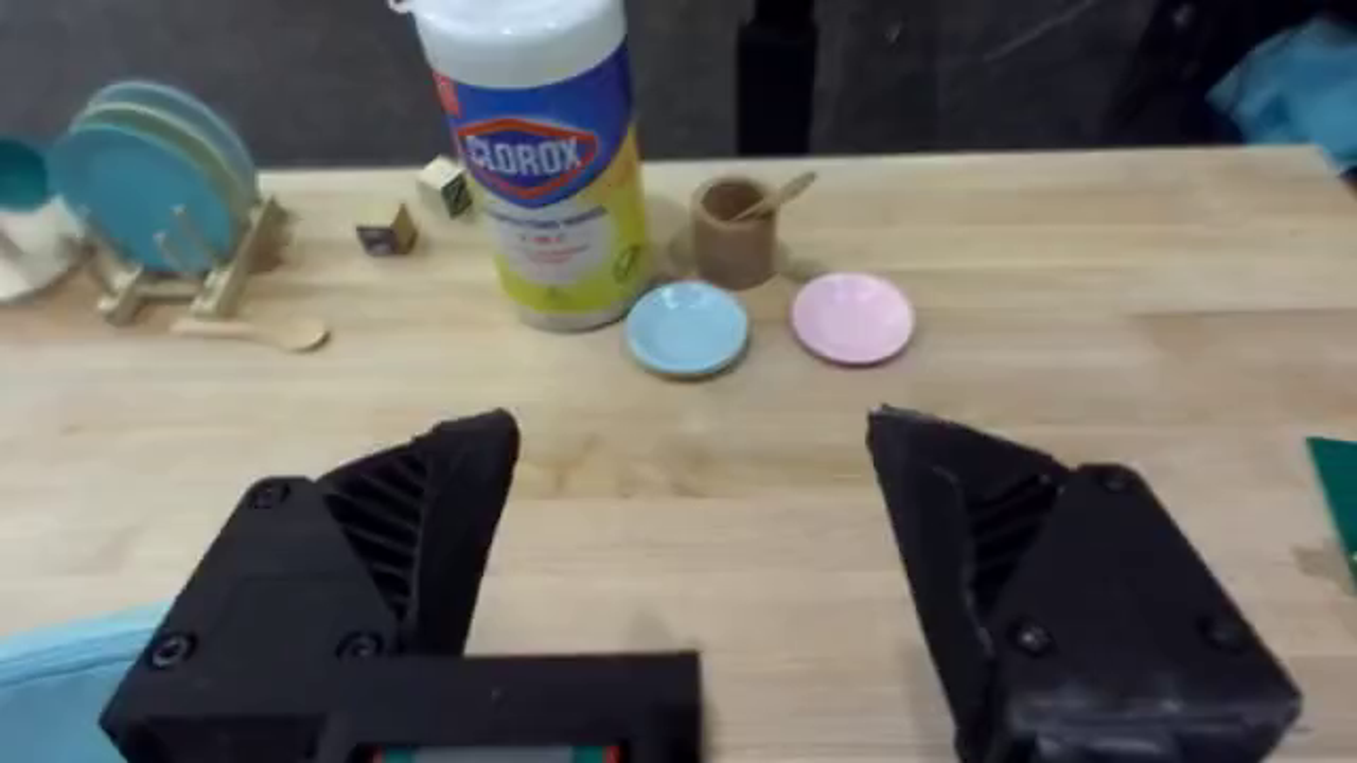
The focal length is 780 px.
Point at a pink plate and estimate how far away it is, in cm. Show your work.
Location: (851, 308)
Opposite edges: (791, 318), (912, 318)
Apparent span = 912 - 791 = 121 px
True span ≈ 7.9 cm
Distance = focal length * true span / apparent span = 780 * 7.9 / 121 = 50.9 cm
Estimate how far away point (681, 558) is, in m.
0.43
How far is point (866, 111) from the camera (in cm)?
219.1
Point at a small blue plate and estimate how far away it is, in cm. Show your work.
Location: (685, 321)
Opposite edges: (626, 329), (747, 329)
Apparent span = 747 - 626 = 121 px
True span ≈ 7.9 cm
Distance = focal length * true span / apparent span = 780 * 7.9 / 121 = 50.9 cm
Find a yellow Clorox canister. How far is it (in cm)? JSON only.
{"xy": [524, 54], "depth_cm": 37.3}
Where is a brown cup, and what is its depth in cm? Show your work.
Location: (732, 244)
Opposite edges: (734, 176), (734, 289)
Apparent span = 289 - 176 = 113 px
True span ≈ 7.7 cm
Distance = focal length * true span / apparent span = 780 * 7.7 / 113 = 53.2 cm
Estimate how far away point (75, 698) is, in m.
0.32
